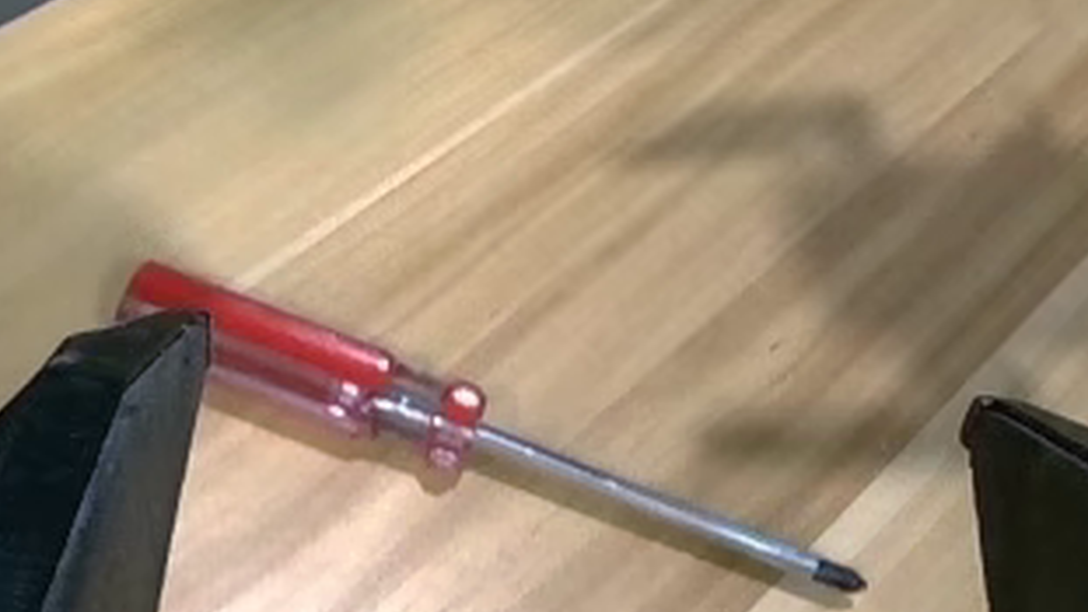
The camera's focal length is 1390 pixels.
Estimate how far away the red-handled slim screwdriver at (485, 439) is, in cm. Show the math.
True size ≈ 17.8 cm
Edges: (124, 298), (863, 587)
Size in pixels = √((863 - 124)² + (587 - 298)²) = 793 px
Depth = focal length × true size / size in pixels = 1390 × 17.8 / 793 = 31.2 cm
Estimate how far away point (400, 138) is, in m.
0.361
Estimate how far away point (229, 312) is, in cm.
30.8
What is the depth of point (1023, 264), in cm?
36.9
